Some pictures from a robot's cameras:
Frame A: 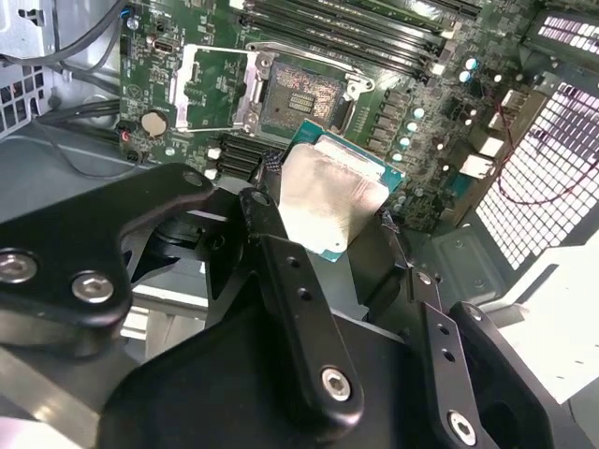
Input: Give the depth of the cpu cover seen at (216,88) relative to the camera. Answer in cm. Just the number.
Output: 29.4
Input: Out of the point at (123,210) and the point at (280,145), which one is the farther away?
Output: point at (280,145)
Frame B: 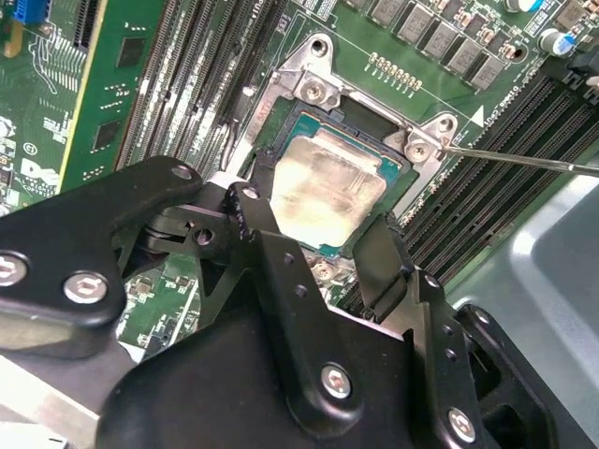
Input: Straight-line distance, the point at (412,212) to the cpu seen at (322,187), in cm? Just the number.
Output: 4.5
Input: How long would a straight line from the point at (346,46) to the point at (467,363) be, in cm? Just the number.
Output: 10.4
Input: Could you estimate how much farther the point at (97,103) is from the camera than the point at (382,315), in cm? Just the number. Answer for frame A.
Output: 19.9
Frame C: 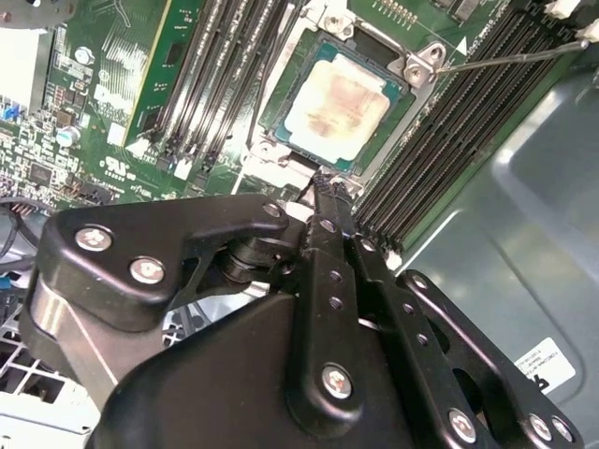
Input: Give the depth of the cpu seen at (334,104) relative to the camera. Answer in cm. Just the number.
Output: 18.4
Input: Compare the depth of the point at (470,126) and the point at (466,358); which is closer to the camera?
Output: point at (466,358)
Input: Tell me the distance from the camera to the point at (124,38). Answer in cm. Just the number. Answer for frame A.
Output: 27.2
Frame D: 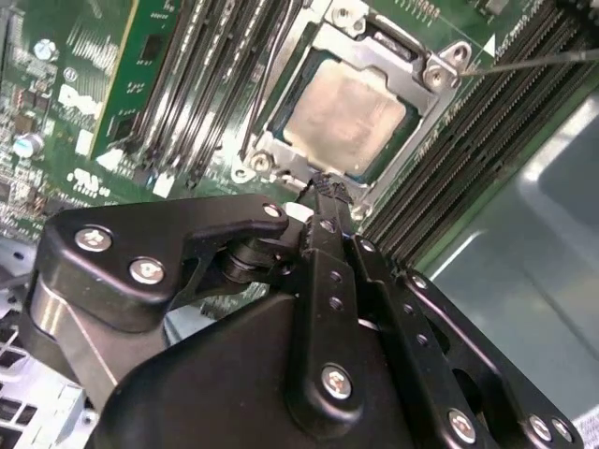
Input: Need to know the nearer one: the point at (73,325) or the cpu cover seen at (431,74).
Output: point at (73,325)
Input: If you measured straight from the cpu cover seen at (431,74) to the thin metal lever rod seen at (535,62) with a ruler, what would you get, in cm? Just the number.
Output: 4.1
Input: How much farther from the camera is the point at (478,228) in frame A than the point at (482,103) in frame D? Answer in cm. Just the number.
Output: 13.8
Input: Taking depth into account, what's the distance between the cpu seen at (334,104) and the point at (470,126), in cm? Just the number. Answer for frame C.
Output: 7.4
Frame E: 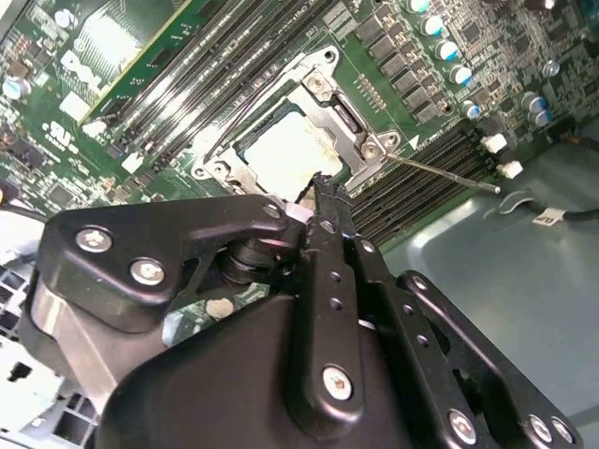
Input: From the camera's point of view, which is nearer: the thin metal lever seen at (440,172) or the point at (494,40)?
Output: point at (494,40)
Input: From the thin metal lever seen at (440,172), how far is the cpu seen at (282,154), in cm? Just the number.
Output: 9.1
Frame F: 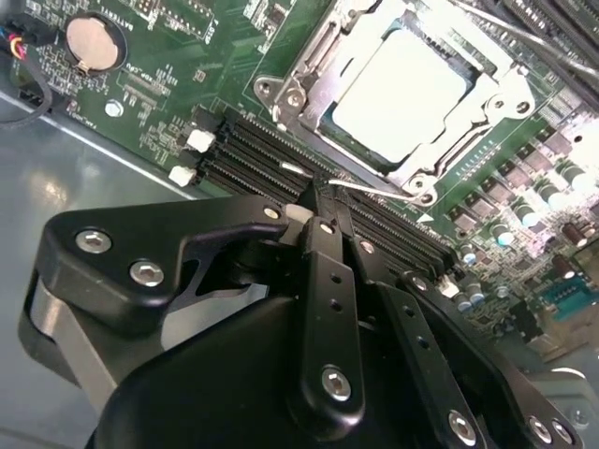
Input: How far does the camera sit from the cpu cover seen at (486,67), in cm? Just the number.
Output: 14.6
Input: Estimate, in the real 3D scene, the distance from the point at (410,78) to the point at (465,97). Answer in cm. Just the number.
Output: 2.5
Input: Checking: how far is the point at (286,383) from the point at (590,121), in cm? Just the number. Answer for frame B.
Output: 15.0
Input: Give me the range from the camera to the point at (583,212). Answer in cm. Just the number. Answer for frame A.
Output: 21.0
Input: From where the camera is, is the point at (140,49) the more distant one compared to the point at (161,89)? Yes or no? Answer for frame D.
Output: No
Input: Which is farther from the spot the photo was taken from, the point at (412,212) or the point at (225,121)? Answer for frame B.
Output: point at (412,212)
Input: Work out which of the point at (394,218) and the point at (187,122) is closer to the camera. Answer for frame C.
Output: point at (187,122)
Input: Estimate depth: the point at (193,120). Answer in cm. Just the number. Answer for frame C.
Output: 19.4
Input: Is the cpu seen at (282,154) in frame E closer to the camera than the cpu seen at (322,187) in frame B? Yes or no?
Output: No
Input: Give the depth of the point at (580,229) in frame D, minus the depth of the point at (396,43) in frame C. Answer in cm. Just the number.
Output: -2.3
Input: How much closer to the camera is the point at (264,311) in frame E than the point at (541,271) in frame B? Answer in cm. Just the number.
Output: 7.5
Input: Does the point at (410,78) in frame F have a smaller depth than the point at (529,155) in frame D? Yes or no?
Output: Yes
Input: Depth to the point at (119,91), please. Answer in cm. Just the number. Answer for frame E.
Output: 16.1
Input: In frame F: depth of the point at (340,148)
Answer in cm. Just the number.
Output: 16.6
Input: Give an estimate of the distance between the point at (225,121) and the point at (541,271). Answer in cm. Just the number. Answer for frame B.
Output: 14.3
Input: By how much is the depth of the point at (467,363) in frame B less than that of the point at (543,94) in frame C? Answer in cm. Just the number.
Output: 10.4
